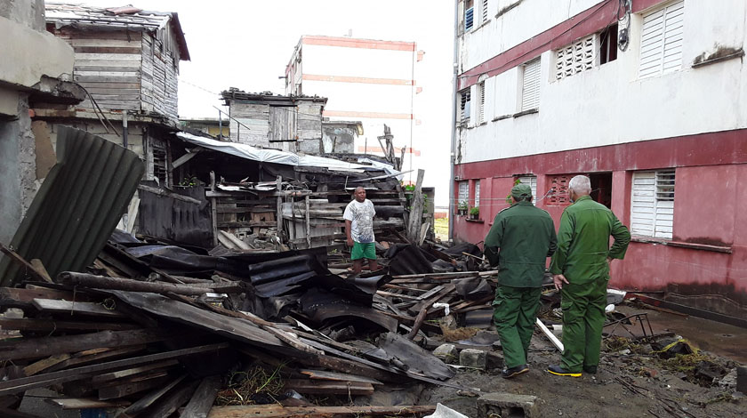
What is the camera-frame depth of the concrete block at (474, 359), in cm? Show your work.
Edges: (458, 359), (487, 359)
Real span across the view ≈ 30.9 cm
Span in pixels = 487 - 458 = 29 px
Focal length ≈ 470 px
Distance = focal length × real span / span in pixels = 470 × 30.9 / 29 = 500.8 cm
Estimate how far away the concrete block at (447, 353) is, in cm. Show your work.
Edges: (432, 353), (458, 353)
Real span across the view ≈ 29.8 cm
Span in pixels = 458 - 432 = 26 px
Distance = focal length × real span / span in pixels = 470 × 29.8 / 26 = 538.7 cm
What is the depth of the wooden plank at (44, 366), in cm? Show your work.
Edges: (23, 373), (69, 353)
Real span across the view ≈ 31.5 cm
Span in pixels = √((69 - 23)² + (373 - 353)²) = 50 px
Distance = focal length × real span / span in pixels = 470 × 31.5 / 50 = 296.1 cm
